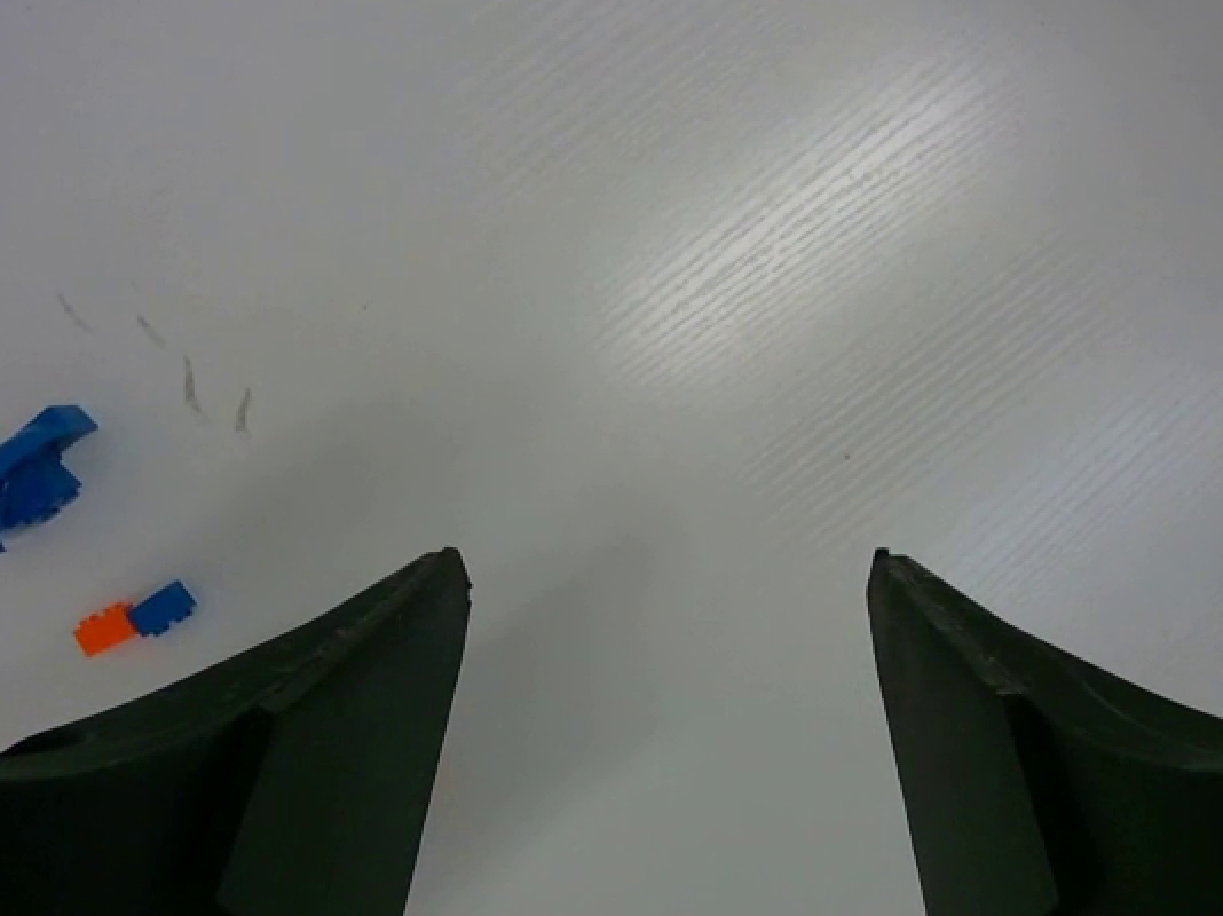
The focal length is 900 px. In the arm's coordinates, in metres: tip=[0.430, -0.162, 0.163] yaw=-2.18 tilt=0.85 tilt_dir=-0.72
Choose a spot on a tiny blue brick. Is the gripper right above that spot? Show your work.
Tiny blue brick: at (170, 607)
Spot straight below the gripper: (625, 506)
Offset right in the picture ~ -0.141 m
Offset up in the picture ~ -0.029 m
Picture right, in the arm's axes = (cos(yaw), sin(yaw)) = (cos(-2.18), sin(-2.18)) = (-0.572, -0.820)
Picture up, in the arm's axes = (-sin(yaw), cos(yaw)) = (0.820, -0.572)
Move = offset right * picture right + offset up * picture up = -0.141 * (-0.572, -0.820) + (-0.029) * (0.820, -0.572) = (0.057, 0.132) m
New position = tip + move = (0.430, -0.162) + (0.057, 0.132) = (0.487, -0.030) m
Distance to move = sqrt(0.057**2 + 0.132**2) = 0.144 m
Lined up (within 0.02 m)? 0.144 >= 0.02, so no
